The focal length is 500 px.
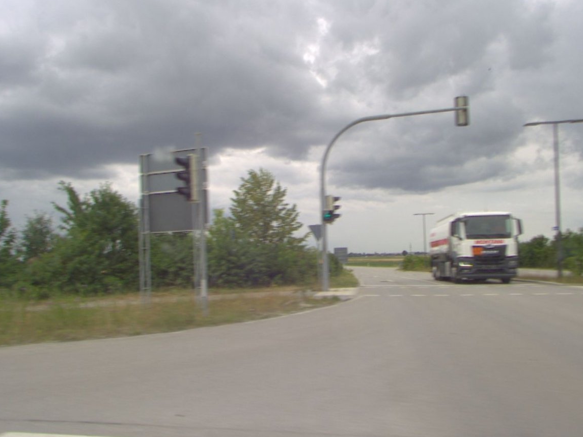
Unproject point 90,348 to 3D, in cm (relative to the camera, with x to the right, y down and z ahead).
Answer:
(-306, 190, 746)

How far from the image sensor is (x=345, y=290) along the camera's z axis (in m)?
18.1

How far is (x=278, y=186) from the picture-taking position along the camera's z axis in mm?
24704

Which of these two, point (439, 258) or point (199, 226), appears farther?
point (439, 258)

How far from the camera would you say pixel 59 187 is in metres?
21.9

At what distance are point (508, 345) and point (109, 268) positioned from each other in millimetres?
17156

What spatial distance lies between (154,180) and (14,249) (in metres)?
9.93

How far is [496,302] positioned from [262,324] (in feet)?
22.8

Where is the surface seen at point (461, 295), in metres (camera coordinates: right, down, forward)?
(5.27, 2.30, 15.43)

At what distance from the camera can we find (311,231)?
22.0 metres

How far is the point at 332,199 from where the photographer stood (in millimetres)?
17957

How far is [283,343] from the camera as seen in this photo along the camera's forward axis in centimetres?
770

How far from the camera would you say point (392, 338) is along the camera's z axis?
25.8 ft

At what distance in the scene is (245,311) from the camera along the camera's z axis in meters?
11.4

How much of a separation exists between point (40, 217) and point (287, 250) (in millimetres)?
10753

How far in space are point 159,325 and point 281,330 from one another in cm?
249

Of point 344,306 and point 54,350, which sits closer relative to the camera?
point 54,350

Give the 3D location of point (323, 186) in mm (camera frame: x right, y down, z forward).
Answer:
(1135, -1101, 18110)

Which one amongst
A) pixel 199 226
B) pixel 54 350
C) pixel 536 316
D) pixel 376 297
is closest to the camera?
pixel 54 350

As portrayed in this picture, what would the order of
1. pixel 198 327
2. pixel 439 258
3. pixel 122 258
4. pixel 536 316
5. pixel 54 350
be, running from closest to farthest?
pixel 54 350 → pixel 198 327 → pixel 536 316 → pixel 122 258 → pixel 439 258

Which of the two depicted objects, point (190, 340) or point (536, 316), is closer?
point (190, 340)

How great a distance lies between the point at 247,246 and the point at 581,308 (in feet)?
46.3

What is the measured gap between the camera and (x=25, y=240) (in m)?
20.4
